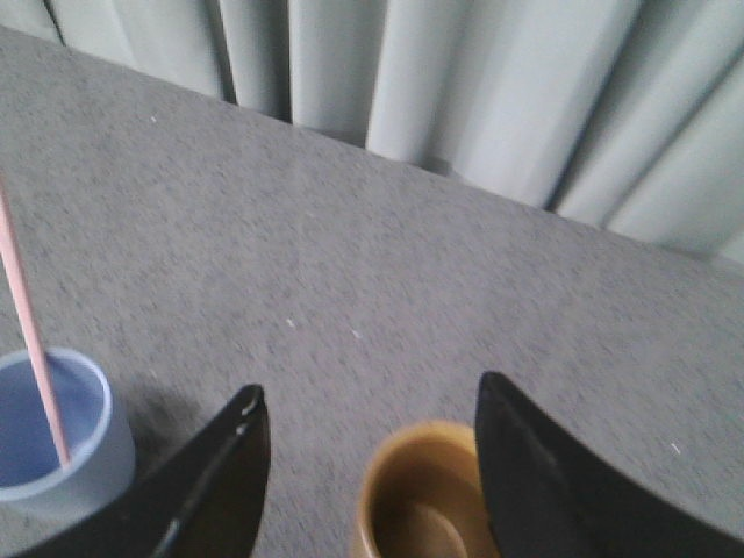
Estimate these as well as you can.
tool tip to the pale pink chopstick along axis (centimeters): 14.6
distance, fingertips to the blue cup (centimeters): 22.2
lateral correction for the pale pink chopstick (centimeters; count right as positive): -16.4
